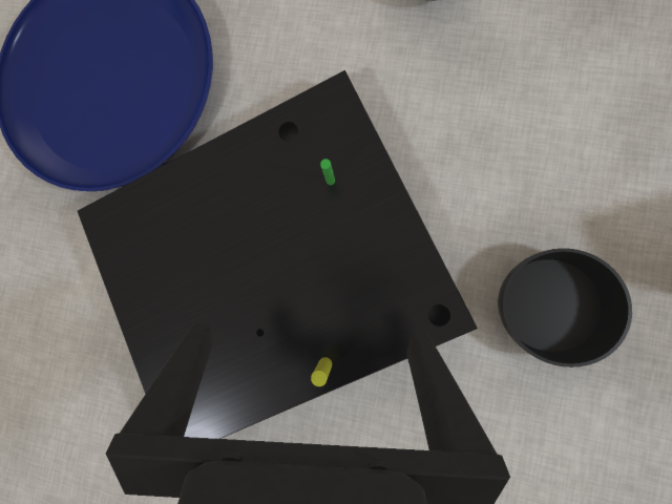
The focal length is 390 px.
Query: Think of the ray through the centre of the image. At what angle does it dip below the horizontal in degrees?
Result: 84
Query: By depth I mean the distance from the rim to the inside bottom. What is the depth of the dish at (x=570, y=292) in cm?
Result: 1.6
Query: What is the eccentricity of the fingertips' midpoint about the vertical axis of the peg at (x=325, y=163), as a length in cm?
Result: 7.3
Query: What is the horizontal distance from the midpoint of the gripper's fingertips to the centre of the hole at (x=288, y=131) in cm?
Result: 10.2
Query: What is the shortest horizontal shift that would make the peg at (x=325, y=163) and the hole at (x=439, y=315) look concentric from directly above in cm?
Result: 8.5
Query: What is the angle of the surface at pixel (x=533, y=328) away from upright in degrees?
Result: 90
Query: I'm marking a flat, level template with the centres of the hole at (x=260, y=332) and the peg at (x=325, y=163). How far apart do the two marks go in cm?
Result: 8.6
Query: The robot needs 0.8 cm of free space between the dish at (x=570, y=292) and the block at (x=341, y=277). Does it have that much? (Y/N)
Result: Y
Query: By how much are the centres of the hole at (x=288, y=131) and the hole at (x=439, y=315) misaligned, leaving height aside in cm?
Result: 12.1
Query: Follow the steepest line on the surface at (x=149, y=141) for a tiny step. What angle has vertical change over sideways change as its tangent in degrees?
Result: 0
